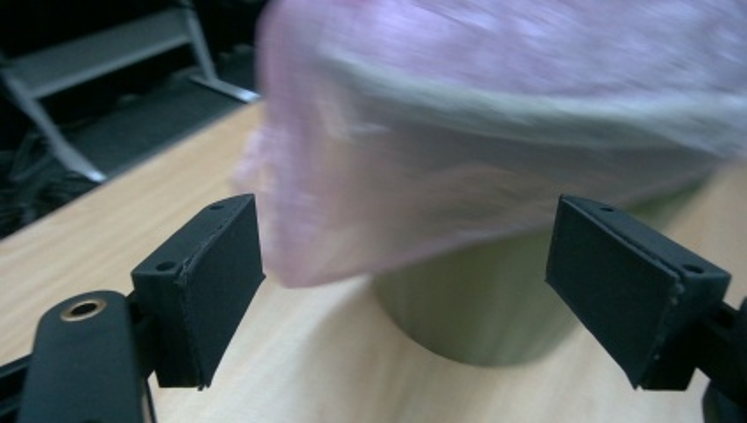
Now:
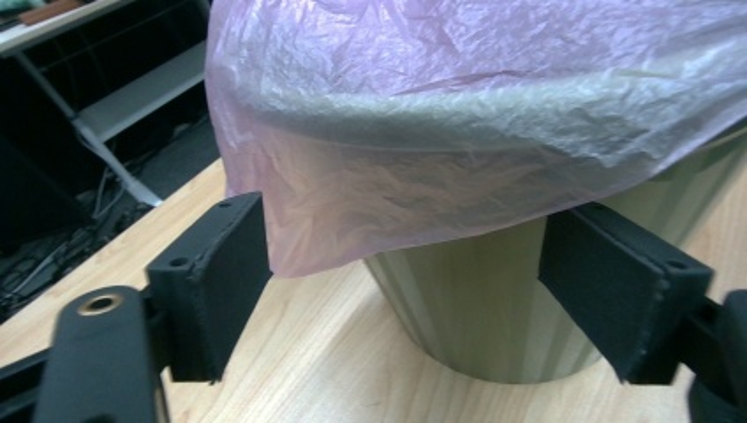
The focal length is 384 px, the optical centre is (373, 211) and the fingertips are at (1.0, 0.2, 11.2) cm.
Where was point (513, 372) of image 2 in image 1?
[487, 357]
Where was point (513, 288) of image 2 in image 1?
[512, 286]
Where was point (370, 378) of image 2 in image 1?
[356, 356]
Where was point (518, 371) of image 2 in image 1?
[492, 355]
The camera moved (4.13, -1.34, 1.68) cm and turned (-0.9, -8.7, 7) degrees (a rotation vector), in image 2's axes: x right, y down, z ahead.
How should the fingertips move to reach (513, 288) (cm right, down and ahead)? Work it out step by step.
Match in image 1: (512, 286)
Lens distortion: small
Corrected for the turn = (512, 286) rotated by (0.9, 8.7, -7) degrees = (590, 263)
Parallax in x = 590 - 513 = 77 px
Pixels from centre = 590 - 373 = 217 px
Depth = (focal length * move right - pixels from centre * move ahead) / parallax = (384 * 4.13 - 217 * 1.68) / 77 = (1585.92 - 364.56) / 77 = 1221.36 / 77 = 15.9 cm
Right of the camera = (x - centre x) * depth / focal length = (513 - 373) * 15.9 / 384 = 5.8 cm
Down from the camera = (y - centre y) * depth / focal length = (288 - 211) * 15.9 / 384 = 3.2 cm
Offset = (right, down, depth) - fingertips = (5.8, 3.2, 15.9) - (1.0, 0.2, 11.2) = (4.8, 3.0, 4.7) cm
Would closing now pinch that exact spot? no
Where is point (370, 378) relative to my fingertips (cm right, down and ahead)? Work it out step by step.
Match in image 1: (356, 356)
Lens distortion: small
Corrected for the turn = (356, 356) rotated by (0.9, 8.7, -7) degrees = (432, 348)
Parallax in x = 432 - 370 = 62 px
Pixels from centre = 432 - 373 = 59 px
Depth = (focal length * move right - pixels from centre * move ahead) / parallax = (384 * 4.13 - 59 * 1.68) / 62 = (1585.92 - 99.12) / 62 = 1486.8 / 62 = 24.0 cm
Right of the camera = (x - centre x) * depth / focal length = (370 - 373) * 24.0 / 384 = -0.2 cm
Down from the camera = (y - centre y) * depth / focal length = (378 - 211) * 24.0 / 384 = 10.4 cm
Offset = (right, down, depth) - fingertips = (-0.2, 10.4, 24.0) - (1.0, 0.2, 11.2) = (-1.2, 10.2, 12.8) cm
Would closing now pinch that exact spot? no
